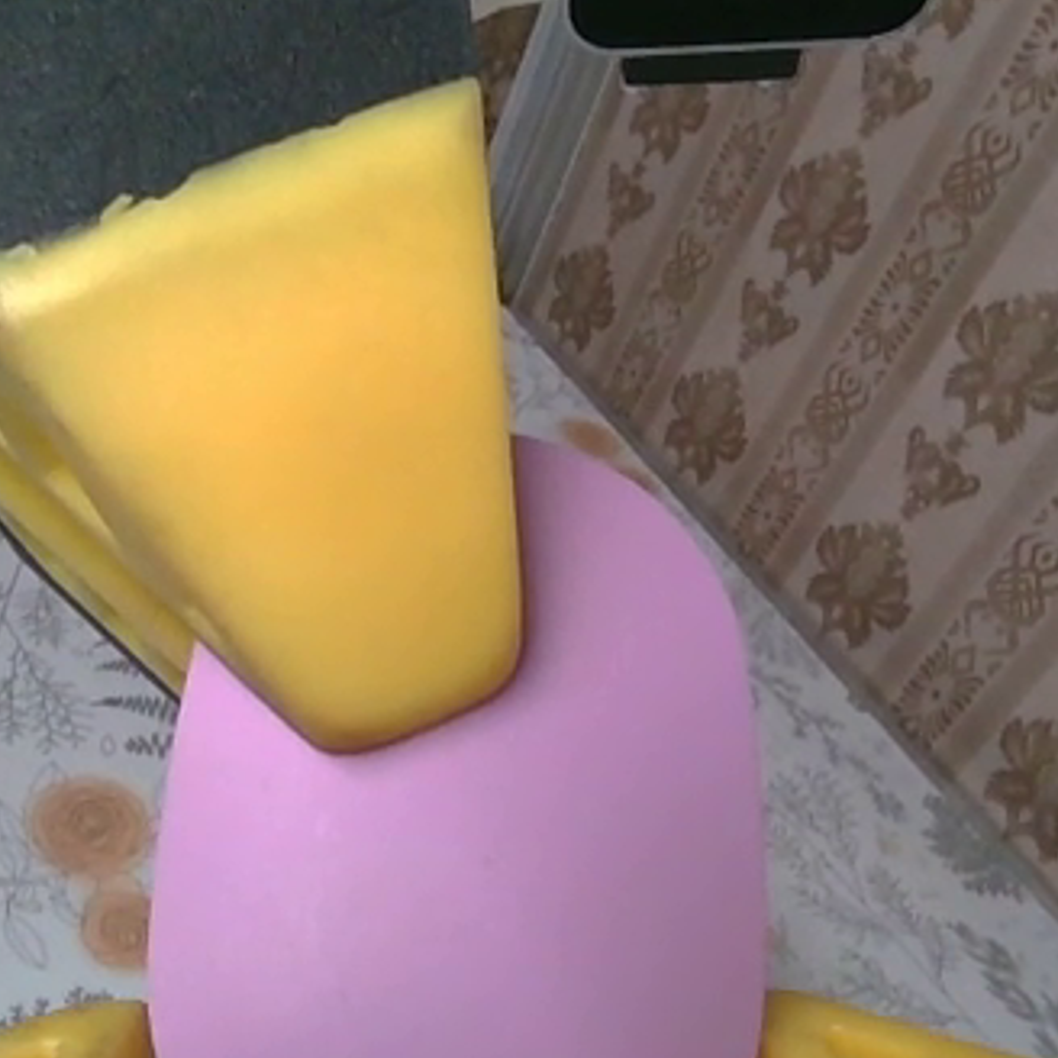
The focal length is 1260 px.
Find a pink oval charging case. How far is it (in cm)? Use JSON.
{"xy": [459, 956], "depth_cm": 7.9}
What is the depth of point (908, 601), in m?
0.640
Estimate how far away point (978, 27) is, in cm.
59.1
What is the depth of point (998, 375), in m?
0.593
